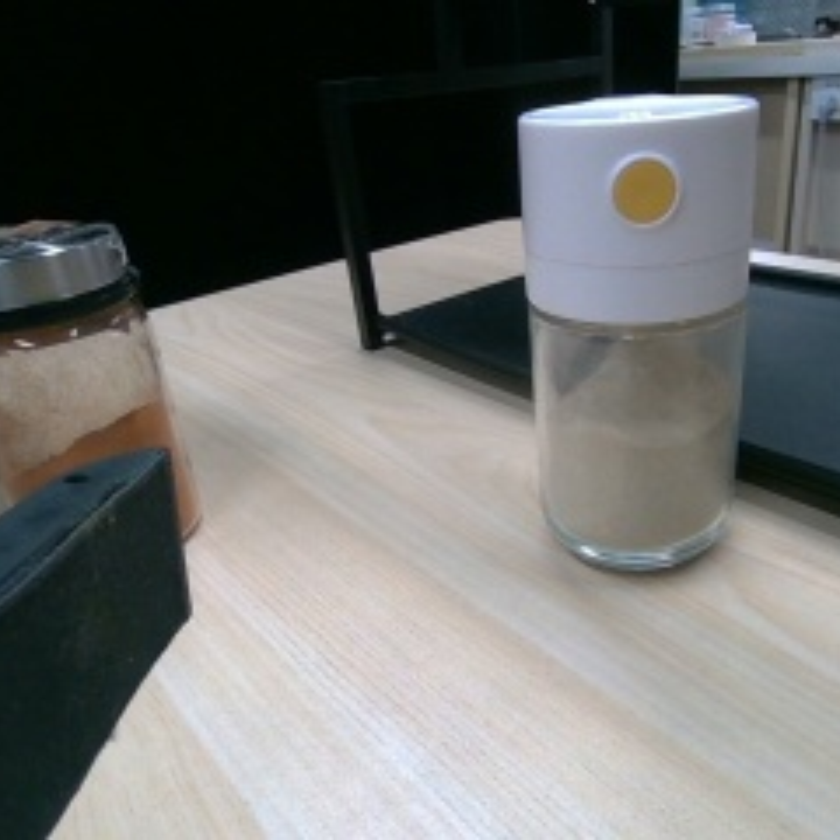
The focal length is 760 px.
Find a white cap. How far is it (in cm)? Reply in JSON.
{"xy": [635, 162], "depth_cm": 17.4}
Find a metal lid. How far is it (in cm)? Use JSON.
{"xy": [8, 271], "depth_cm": 20.7}
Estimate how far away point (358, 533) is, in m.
0.26
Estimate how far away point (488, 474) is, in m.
0.28
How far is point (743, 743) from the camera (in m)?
0.17
